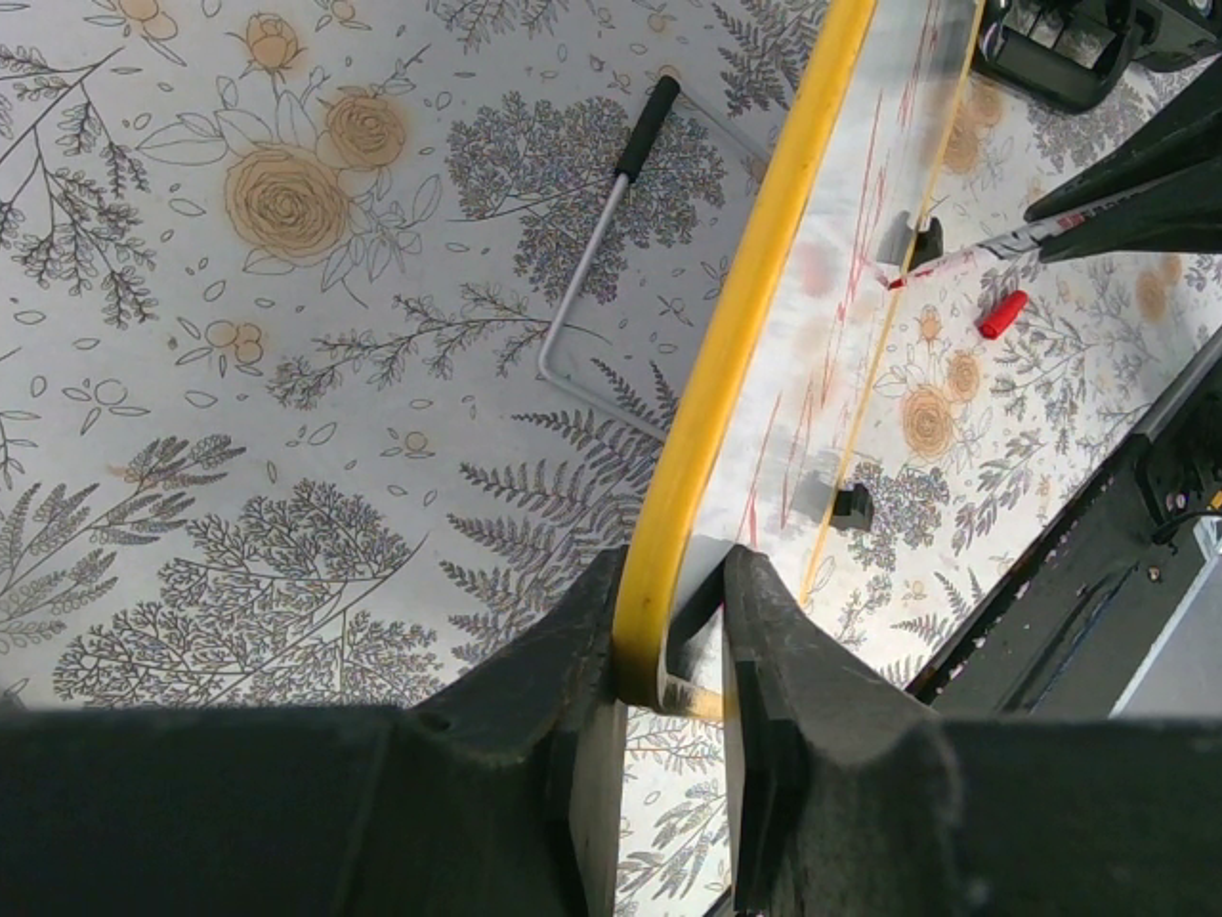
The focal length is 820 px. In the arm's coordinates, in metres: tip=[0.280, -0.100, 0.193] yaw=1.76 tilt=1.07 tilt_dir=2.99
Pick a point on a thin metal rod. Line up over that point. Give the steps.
Thin metal rod: pixel (598, 232)
Where the gripper would land: (430, 557)
Error right in the image: about 0.064 m
Error up in the image: about 0.136 m
Image right, in the arm's axes = (cos(yaw), sin(yaw)) = (cos(1.76), sin(1.76)) = (-0.188, 0.982)
Image up, in the arm's axes = (-sin(yaw), cos(yaw)) = (-0.982, -0.188)
Move = error right * image right + error up * image up = 0.064 * (-0.188, 0.982) + 0.136 * (-0.982, -0.188) = (-0.146, 0.037) m
New position = tip + move = (0.280, -0.100) + (-0.146, 0.037) = (0.134, -0.063) m
Distance to move = sqrt((-0.146)^2 + 0.037^2) = 0.151 m
Lined up before the move (within 0.02 m)? 0.151 >= 0.02, so no
